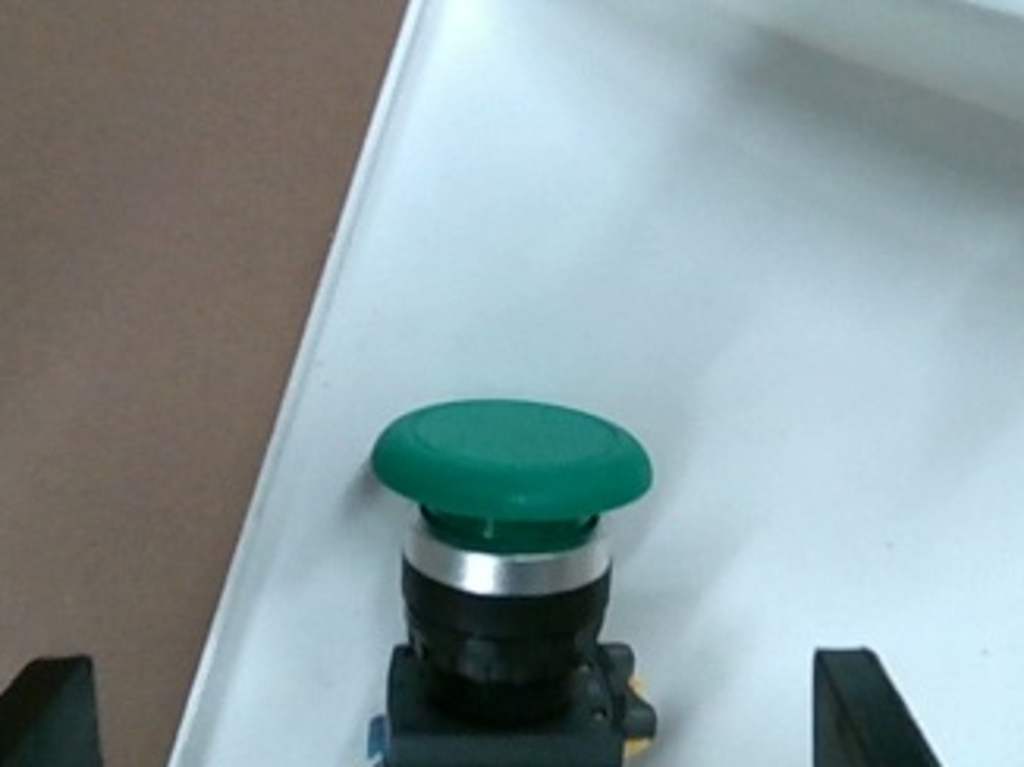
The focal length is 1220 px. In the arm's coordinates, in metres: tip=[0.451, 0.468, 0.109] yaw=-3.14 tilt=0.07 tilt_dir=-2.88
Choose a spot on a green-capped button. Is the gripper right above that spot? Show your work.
Green-capped button: at (510, 476)
Where the gripper would land: (453, 608)
Error right in the picture: about 0.009 m
Error up in the picture: about 0.020 m
Picture right, in the arm's axes = (cos(yaw), sin(yaw)) = (cos(-3.14), sin(-3.14)) = (-1.000, -0.002)
Picture up, in the arm's axes = (-sin(yaw), cos(yaw)) = (0.002, -1.000)
Move = error right * picture right + error up * picture up = 0.009 * (-1.000, -0.002) + 0.020 * (0.002, -1.000) = (-0.009, -0.020) m
New position = tip + move = (0.451, 0.468) + (-0.009, -0.020) = (0.442, 0.448) m
Distance to move = sqrt((-0.009)^2 + (-0.020)^2) = 0.022 m
Lined up (within 0.02 m)? 0.022 >= 0.02, so no
